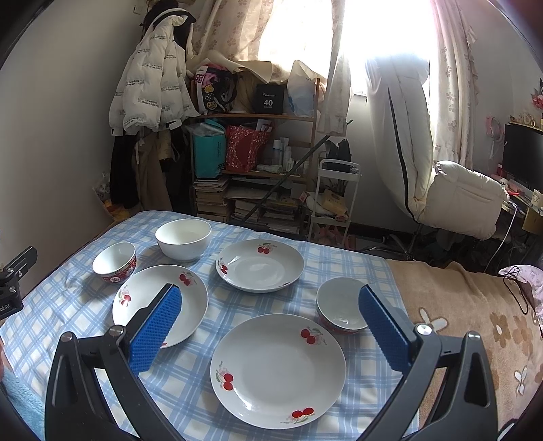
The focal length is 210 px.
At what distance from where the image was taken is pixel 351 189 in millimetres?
1162

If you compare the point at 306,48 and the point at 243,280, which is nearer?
the point at 243,280

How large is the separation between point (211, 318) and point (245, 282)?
4.28 inches

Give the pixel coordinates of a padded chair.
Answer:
[465, 200]

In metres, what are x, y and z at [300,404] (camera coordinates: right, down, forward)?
(0.041, 0.242, 0.204)

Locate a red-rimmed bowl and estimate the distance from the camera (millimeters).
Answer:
[339, 310], 351 millimeters

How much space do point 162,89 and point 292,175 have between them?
0.829 meters

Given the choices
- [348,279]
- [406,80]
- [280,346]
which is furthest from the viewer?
[406,80]

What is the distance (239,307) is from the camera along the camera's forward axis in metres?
0.349

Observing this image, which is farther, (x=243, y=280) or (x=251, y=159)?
(x=251, y=159)

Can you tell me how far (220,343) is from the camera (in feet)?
0.869

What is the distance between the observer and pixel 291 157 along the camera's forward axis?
1.196m

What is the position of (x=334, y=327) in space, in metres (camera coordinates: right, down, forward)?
(0.098, 0.156, 0.284)

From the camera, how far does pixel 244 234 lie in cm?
56.3

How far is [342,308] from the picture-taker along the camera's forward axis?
35.5 cm

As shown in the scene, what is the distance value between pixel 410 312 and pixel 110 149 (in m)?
1.621

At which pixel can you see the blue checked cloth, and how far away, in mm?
(193, 383), 220 mm

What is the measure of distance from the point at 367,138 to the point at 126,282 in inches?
52.50

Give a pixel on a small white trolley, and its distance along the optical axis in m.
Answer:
(334, 197), 1.001 m

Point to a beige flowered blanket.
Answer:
(475, 322)

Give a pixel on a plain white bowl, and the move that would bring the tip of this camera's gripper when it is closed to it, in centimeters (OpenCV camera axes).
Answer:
(183, 237), offset (-22.1, -0.5, 37.1)

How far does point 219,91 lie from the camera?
92.8 centimetres

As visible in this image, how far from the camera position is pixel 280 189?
1.254m
